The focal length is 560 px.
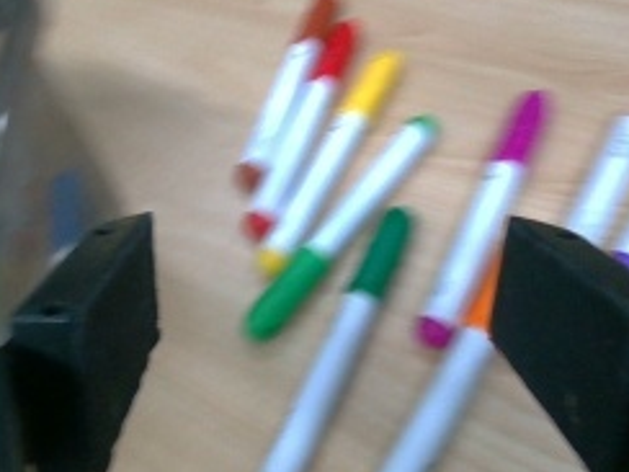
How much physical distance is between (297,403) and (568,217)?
145mm

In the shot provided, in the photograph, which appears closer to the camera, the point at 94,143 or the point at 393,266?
the point at 393,266

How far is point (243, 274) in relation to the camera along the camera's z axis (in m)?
0.262

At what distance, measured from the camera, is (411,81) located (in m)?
0.303

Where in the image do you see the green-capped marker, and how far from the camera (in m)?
(331, 352), 0.228 m

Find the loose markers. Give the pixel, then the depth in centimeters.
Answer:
(369, 295), 23.7 centimeters

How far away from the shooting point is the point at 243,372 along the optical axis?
24.1 cm

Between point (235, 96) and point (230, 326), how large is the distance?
0.134m

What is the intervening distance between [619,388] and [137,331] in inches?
2.73

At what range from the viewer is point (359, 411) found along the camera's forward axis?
0.752ft

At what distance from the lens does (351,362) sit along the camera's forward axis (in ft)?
0.756

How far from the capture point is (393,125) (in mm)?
291

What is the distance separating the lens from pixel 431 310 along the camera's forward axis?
23.2 cm

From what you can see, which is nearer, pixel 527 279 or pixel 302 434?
pixel 527 279

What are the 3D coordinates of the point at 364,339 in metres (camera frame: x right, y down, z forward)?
(0.021, 0.044, 0.242)

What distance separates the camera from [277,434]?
0.228m

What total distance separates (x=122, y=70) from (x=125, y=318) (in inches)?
11.24

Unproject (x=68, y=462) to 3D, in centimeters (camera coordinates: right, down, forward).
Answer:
(-3.3, 3.0, 7.2)

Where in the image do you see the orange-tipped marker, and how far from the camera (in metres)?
[434,424], 0.212 metres

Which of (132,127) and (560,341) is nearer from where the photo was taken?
(560,341)
